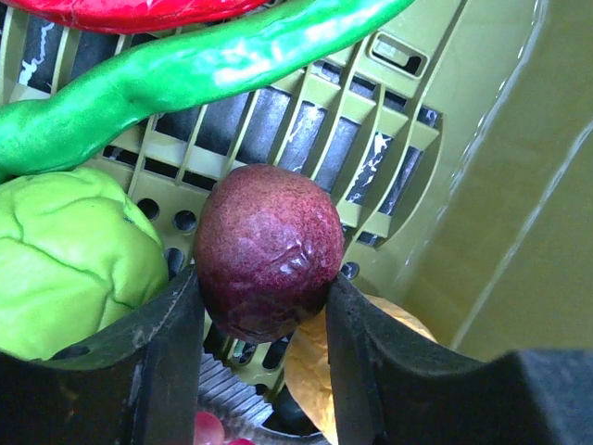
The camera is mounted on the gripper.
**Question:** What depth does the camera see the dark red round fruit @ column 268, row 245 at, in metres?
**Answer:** about 0.118 m

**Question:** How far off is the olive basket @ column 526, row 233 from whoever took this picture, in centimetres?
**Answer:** about 15.2 cm

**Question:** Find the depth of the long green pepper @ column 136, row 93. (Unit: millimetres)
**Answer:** about 116 mm

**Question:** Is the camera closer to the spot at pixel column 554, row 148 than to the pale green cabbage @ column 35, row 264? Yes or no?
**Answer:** no

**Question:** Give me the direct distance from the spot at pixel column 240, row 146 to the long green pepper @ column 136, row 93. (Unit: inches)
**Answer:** about 1.9 in

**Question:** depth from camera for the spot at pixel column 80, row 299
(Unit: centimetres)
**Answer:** about 9.8 cm

